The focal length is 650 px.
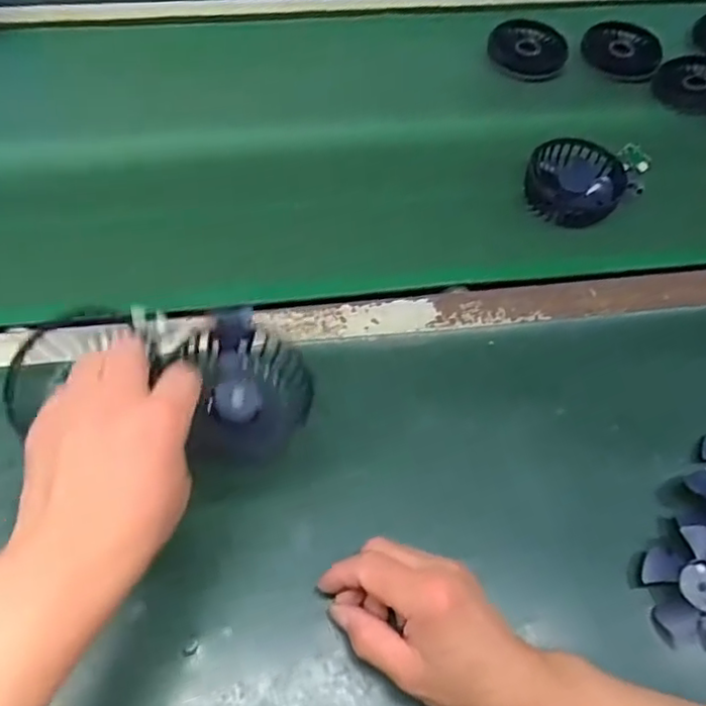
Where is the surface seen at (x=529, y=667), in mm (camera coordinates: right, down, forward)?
(94, 166, 344)

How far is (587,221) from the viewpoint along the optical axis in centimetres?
60.0

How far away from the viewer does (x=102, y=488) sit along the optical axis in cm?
29.8

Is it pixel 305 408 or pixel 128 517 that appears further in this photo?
pixel 305 408

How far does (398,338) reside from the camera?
0.525 metres

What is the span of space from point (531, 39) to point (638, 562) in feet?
1.879

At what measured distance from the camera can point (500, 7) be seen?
77.0 cm

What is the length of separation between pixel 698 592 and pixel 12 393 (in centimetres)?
44.2

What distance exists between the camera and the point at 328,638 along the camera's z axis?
40.6 centimetres

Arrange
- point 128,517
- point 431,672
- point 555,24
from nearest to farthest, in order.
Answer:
point 128,517
point 431,672
point 555,24

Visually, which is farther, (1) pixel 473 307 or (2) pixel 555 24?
(2) pixel 555 24

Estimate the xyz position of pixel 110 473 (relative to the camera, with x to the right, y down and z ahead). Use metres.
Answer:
(-0.112, 0.055, 0.301)

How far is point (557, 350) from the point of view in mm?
513

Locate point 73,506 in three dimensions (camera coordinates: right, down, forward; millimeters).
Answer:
(-126, 69, 293)

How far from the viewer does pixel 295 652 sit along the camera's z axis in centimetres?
40.1

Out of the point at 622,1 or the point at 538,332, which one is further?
the point at 622,1

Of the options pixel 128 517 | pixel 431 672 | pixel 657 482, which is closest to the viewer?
pixel 128 517

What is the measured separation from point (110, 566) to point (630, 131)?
0.582 metres

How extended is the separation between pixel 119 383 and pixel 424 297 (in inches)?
11.26

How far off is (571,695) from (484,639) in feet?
0.173

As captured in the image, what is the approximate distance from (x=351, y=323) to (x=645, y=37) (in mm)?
497

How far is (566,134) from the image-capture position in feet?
2.058

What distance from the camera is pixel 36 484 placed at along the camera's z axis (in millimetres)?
302
